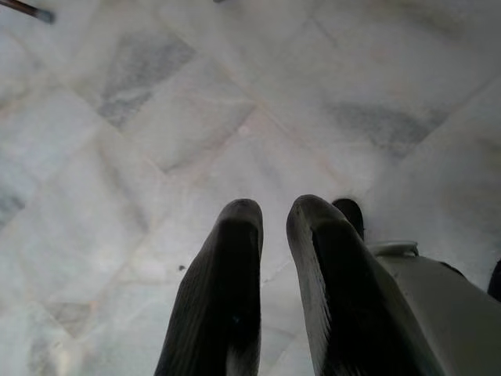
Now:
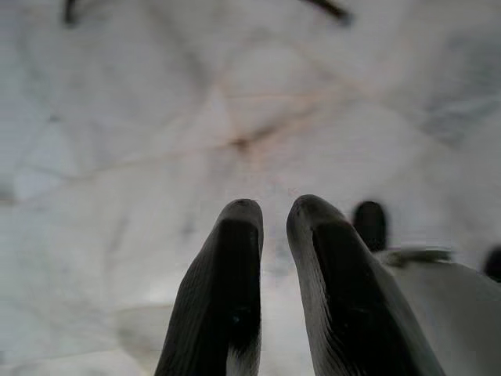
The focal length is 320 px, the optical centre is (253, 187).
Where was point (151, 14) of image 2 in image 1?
out of view
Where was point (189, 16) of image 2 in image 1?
out of view
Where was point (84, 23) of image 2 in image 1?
out of view
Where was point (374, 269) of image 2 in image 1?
on the gripper
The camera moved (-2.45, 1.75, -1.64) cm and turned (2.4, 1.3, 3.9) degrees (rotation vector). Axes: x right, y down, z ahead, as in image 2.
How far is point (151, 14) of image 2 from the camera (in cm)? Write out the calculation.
In image 1: out of view, so can't triangulate
Estimated depth ≈ 75.8 cm
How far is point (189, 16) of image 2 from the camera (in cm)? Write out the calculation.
In image 1: out of view, so can't triangulate
Estimated depth ≈ 74.7 cm
